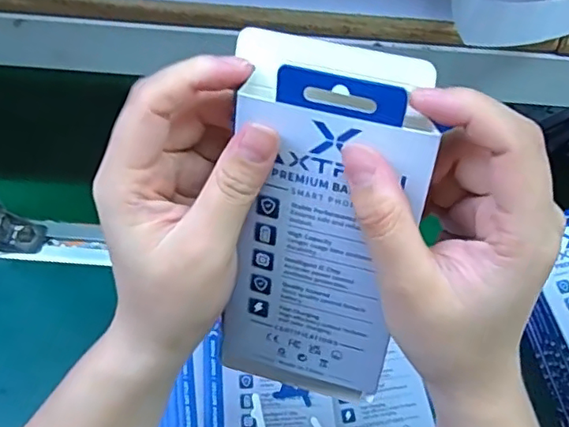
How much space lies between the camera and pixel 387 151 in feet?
0.701

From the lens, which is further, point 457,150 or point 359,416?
point 359,416

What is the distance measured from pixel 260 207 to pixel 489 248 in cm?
9.3

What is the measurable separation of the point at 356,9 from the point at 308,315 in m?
0.202

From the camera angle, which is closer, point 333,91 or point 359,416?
point 333,91

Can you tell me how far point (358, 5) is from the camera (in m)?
0.360

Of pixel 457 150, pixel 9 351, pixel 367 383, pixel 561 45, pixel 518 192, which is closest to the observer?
pixel 518 192

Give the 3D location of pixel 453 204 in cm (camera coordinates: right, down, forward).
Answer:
(7.1, -0.4, 24.1)

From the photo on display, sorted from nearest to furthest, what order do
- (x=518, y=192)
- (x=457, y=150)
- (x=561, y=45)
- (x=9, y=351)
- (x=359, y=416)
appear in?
1. (x=518, y=192)
2. (x=457, y=150)
3. (x=561, y=45)
4. (x=359, y=416)
5. (x=9, y=351)

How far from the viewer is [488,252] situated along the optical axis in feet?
0.677

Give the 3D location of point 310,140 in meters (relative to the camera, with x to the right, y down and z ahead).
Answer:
(0.010, -0.028, 0.221)

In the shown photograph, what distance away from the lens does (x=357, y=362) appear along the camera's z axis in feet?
0.880

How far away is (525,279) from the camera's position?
0.670 feet

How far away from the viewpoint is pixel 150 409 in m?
0.287

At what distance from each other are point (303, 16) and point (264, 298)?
175 millimetres

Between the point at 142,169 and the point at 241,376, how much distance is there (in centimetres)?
22.4

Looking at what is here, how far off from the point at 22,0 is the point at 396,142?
0.260 meters

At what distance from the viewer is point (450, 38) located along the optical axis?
0.338 metres

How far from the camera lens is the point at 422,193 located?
0.218 m

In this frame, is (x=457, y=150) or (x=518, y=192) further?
(x=457, y=150)

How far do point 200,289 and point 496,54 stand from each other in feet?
0.783

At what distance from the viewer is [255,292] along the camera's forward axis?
0.872 feet

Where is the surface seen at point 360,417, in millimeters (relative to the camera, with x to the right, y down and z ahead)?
(54, 146, 410)
